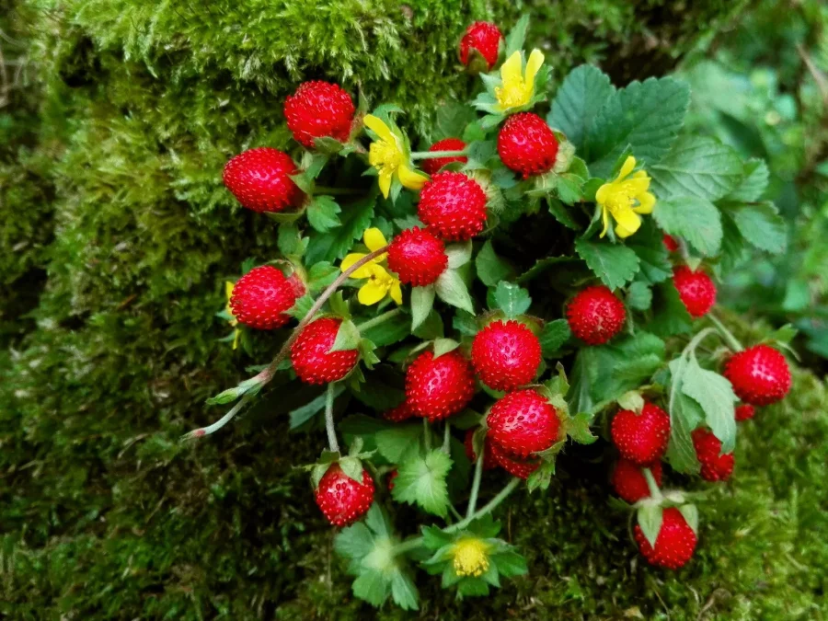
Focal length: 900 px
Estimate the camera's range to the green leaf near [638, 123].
16.6 cm

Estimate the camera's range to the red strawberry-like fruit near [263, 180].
15.4 cm

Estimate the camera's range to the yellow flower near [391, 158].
15.2 cm

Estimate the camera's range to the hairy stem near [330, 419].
15.0 cm

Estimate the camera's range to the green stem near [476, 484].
15.7 cm

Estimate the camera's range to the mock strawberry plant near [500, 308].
15.1 cm

